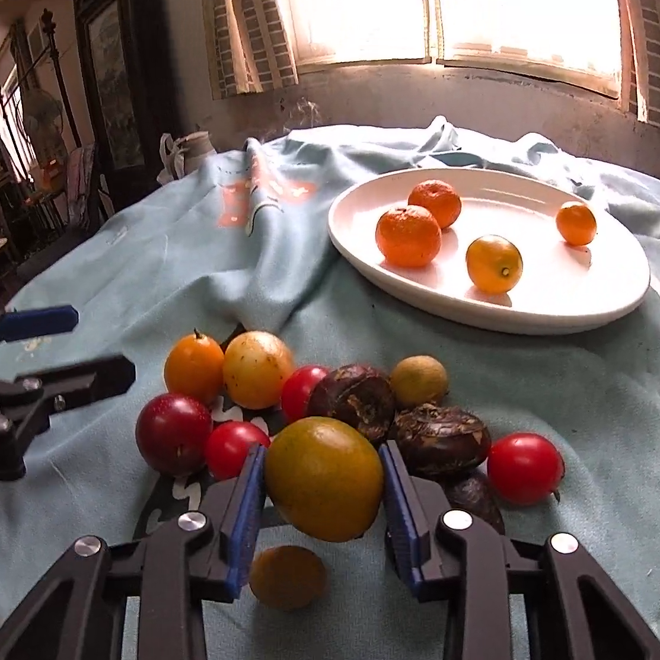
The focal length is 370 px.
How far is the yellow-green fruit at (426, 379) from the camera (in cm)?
16.2
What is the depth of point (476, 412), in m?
0.158
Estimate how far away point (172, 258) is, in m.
0.307
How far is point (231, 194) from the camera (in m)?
0.385
